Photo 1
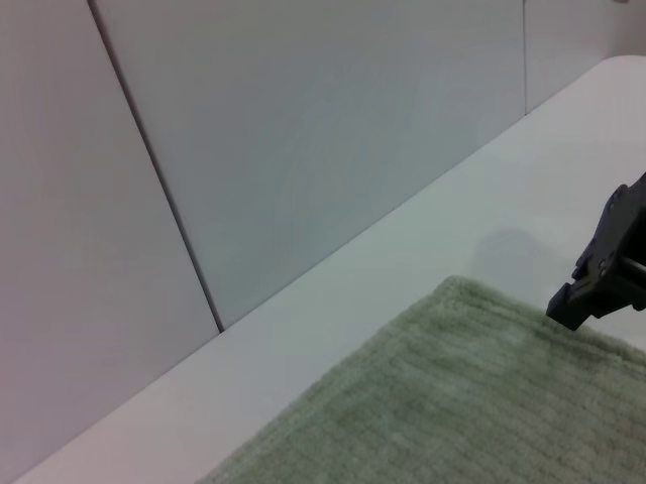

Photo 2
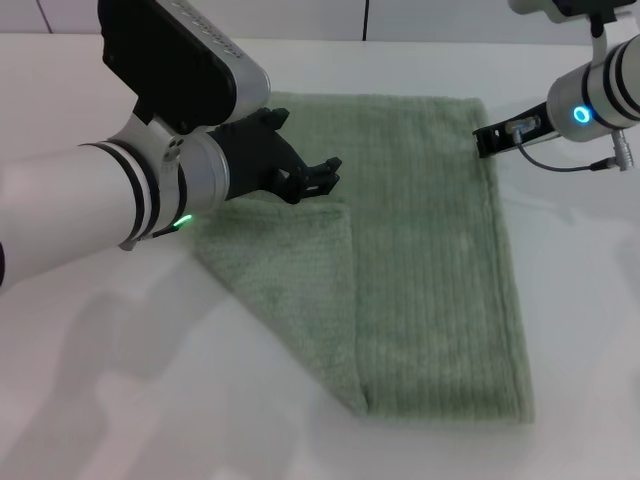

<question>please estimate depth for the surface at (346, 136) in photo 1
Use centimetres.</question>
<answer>47.7 cm</answer>
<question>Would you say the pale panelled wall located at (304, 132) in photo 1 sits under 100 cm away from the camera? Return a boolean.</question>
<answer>true</answer>
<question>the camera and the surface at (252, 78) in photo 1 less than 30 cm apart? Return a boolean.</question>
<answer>false</answer>
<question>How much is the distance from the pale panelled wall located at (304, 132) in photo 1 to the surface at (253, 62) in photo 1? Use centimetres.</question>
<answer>6.8 cm</answer>
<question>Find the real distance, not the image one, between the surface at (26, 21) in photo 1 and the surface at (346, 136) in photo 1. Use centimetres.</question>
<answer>23.8 cm</answer>
